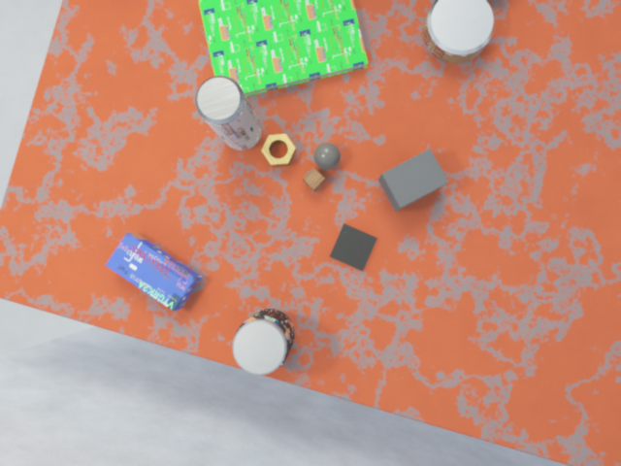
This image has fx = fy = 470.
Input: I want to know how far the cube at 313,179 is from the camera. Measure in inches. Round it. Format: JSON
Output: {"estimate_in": 24}
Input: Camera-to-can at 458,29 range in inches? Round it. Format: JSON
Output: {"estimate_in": 23}
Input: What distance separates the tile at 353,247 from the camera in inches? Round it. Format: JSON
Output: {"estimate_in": 24}
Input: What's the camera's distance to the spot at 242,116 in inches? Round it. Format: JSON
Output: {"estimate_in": 20}
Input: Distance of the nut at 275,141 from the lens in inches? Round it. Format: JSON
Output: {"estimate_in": 24}
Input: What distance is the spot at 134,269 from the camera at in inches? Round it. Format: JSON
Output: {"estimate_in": 23}
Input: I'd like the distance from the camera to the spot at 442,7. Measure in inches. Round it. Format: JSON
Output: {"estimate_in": 23}
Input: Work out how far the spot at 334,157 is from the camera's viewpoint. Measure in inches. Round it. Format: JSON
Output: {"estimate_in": 23}
